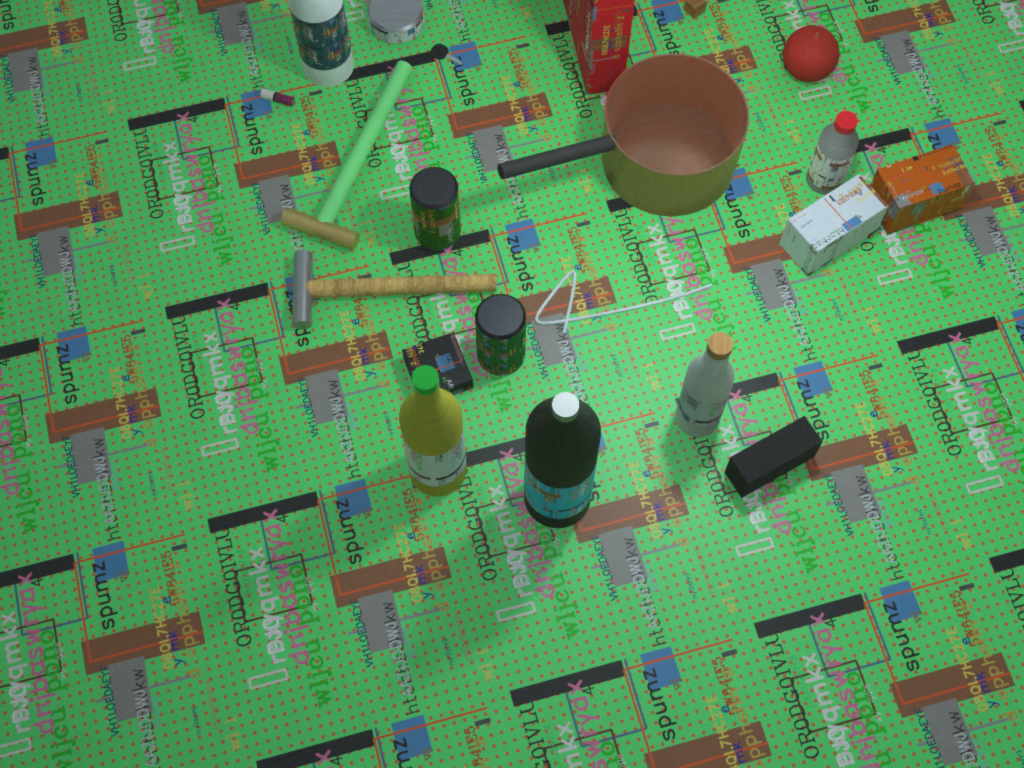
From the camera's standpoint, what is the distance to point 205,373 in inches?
76.30

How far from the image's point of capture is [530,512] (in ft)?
6.063

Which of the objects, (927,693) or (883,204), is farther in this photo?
(883,204)

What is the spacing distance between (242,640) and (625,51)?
3.186 feet

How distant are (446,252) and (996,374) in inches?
30.43

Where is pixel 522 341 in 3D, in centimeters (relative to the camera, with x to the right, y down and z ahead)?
(1.4, -5.6, 187.1)

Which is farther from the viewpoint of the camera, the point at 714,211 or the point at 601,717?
the point at 714,211

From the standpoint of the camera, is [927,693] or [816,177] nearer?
[927,693]

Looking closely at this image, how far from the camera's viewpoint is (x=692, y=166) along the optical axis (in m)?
2.064

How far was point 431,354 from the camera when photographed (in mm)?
1918

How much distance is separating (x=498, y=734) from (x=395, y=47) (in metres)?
1.033

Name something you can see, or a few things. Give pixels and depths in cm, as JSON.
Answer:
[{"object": "hammer", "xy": [372, 287], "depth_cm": 196.4}, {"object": "can", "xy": [500, 334], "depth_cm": 182.6}]

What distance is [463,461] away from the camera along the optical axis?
1.819 m

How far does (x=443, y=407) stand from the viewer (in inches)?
65.71

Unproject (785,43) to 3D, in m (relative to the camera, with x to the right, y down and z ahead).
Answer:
(0.402, -0.501, 2.099)

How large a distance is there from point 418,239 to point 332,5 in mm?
342

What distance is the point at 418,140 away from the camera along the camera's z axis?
6.846 ft

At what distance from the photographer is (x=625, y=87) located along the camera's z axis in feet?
6.668
